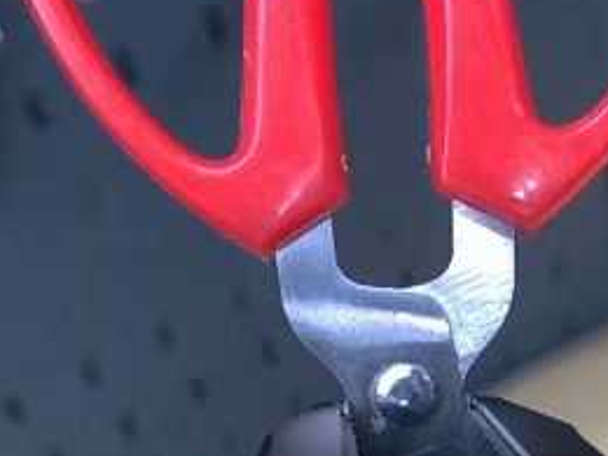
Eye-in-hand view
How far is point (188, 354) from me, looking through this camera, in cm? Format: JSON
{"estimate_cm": 26.7}
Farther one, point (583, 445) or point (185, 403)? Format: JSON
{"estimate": "point (185, 403)"}
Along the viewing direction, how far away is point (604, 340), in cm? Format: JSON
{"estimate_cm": 30.9}
